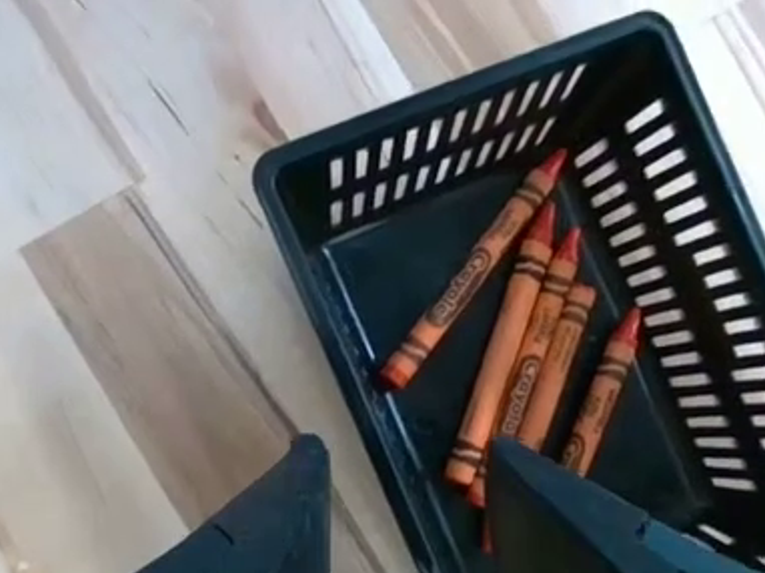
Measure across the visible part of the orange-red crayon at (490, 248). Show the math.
Actual size ≈ 9.2 cm
Opposite edges: (387, 386), (564, 150)
Size in pixels = √((564 - 387)² + (386 - 150)²) = 295 px
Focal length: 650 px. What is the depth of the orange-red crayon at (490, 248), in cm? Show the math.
Distance from the camera = focal length × actual size / size in pixels = 650 × 9.2 / 295 = 20.3 cm
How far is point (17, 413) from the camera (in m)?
0.192
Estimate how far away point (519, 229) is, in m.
0.201
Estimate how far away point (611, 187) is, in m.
0.196
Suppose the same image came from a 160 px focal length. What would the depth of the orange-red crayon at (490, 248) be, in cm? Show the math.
Distance from the camera = focal length × actual size / size in pixels = 160 × 9.2 / 295 = 5.0 cm
